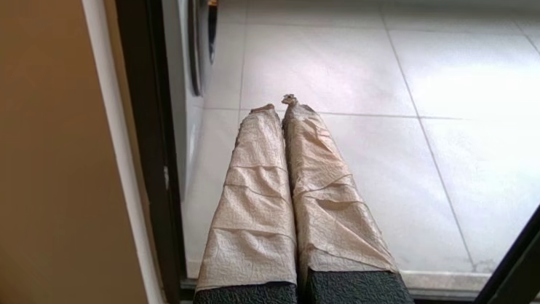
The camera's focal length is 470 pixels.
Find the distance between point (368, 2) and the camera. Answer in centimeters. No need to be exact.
205 centimeters
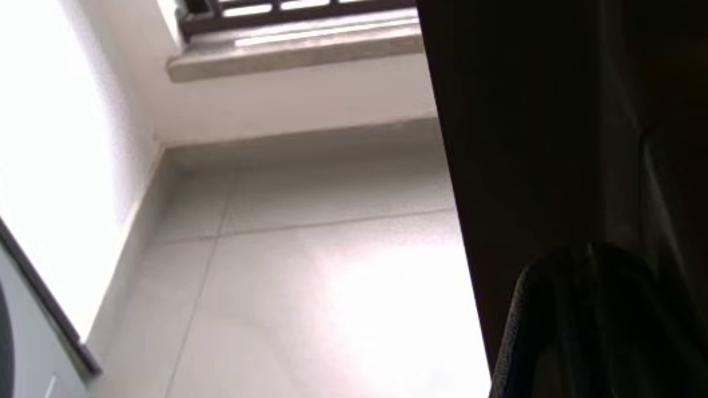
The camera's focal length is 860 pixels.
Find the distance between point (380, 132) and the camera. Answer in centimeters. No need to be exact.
183 centimeters
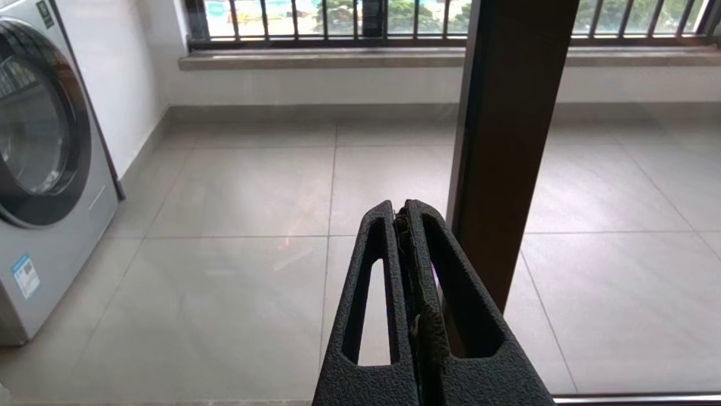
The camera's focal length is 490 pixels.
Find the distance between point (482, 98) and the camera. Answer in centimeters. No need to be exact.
55 centimeters
